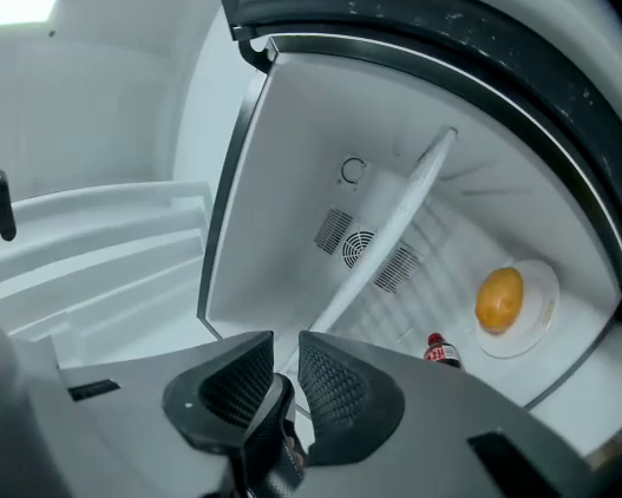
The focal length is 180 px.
Point 365,237 sits deeper in the scene than point 174,358, by 0.27 m.
The distance between the lens and point 412,294 is 0.33 m.
The distance from the camera to point 372,214 is 0.32 m.
Between point 172,184 and point 334,191, the one lying at greater depth is point 172,184.
From the viewpoint of this photo, point 125,200 is 0.54 m away.
The distance from point 172,184 to point 174,358 is 1.02 m.
